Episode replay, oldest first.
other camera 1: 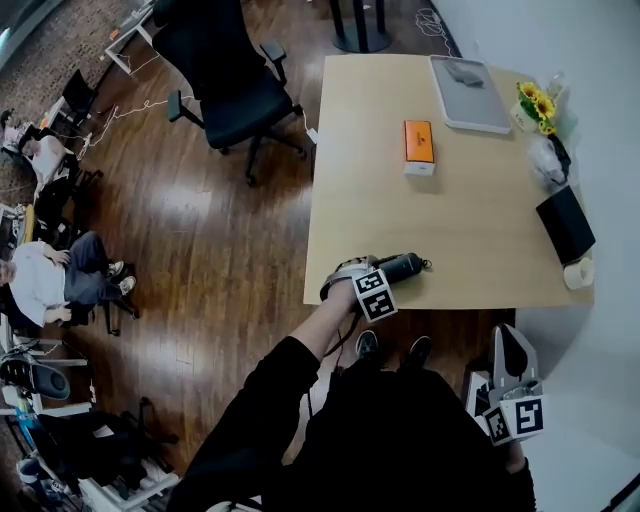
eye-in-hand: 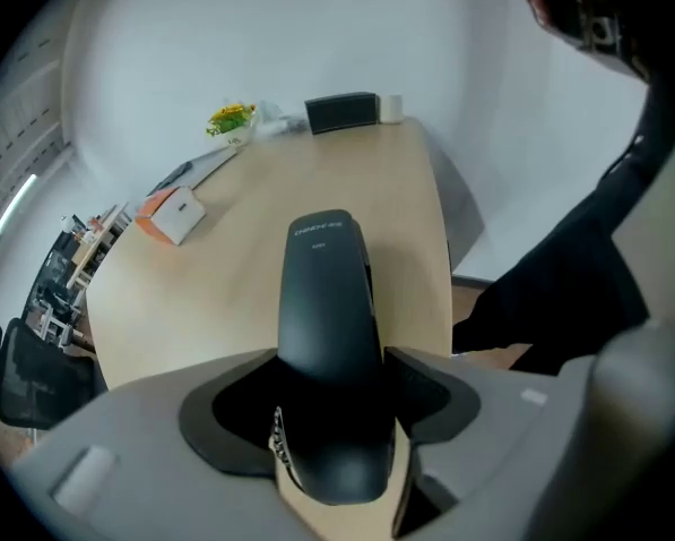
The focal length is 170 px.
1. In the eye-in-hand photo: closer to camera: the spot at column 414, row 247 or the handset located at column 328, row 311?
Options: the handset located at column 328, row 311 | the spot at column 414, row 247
the handset located at column 328, row 311
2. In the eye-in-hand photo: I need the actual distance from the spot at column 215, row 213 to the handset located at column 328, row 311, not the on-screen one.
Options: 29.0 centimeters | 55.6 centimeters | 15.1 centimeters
29.0 centimeters
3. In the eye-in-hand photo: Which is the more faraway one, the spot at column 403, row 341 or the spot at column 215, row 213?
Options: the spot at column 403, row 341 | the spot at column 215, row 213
the spot at column 215, row 213
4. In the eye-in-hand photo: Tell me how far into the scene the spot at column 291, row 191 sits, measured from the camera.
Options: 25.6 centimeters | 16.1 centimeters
25.6 centimeters
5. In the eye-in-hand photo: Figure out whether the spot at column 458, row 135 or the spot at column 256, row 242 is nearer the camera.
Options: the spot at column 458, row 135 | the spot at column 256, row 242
the spot at column 256, row 242
